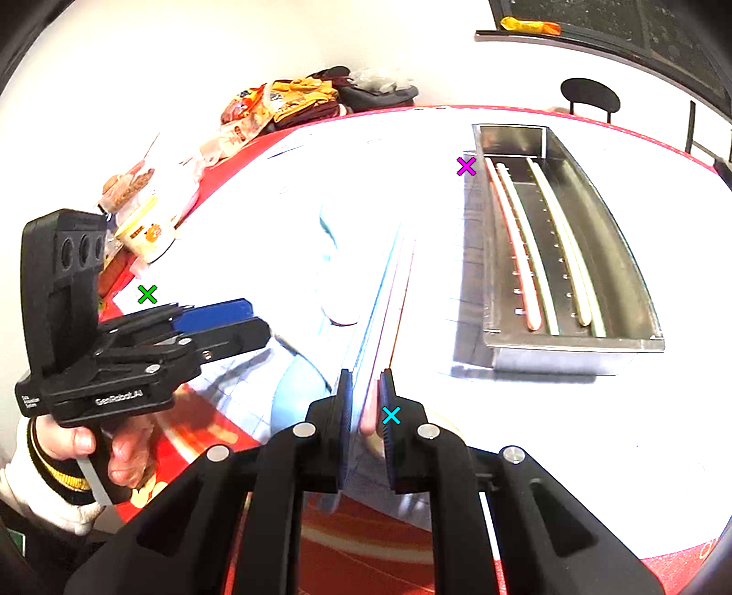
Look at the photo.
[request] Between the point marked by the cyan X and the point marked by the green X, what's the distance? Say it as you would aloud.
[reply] three hundred ninety-seven millimetres
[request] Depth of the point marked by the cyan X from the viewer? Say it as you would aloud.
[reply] ninety-two millimetres
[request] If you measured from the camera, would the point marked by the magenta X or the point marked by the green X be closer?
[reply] the point marked by the magenta X
